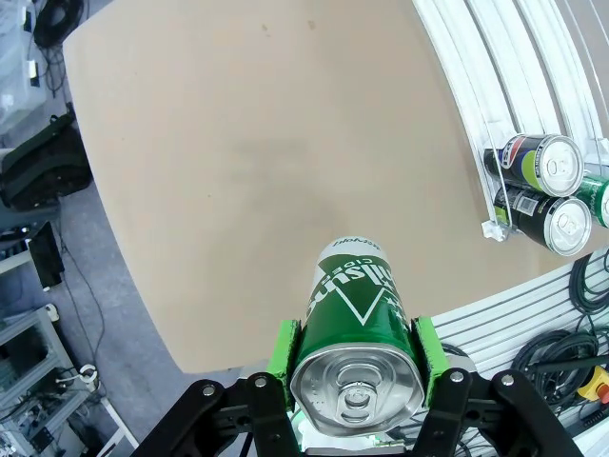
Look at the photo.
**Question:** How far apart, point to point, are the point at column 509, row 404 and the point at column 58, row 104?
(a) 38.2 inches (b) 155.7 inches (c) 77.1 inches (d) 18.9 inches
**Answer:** (c) 77.1 inches

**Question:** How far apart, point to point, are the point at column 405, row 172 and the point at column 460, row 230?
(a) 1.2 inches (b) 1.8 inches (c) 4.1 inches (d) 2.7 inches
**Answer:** (c) 4.1 inches

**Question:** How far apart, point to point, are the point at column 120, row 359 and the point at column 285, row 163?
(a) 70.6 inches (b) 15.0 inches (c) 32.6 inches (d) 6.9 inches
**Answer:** (a) 70.6 inches

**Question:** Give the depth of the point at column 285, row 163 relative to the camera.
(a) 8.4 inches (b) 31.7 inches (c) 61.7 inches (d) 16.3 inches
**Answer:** (d) 16.3 inches

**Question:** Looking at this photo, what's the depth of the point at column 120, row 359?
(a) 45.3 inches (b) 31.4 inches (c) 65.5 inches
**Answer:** (c) 65.5 inches

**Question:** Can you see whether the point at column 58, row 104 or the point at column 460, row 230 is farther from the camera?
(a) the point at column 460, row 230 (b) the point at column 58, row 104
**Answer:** (b) the point at column 58, row 104

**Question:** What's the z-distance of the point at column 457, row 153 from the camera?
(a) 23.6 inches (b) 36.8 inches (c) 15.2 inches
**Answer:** (c) 15.2 inches

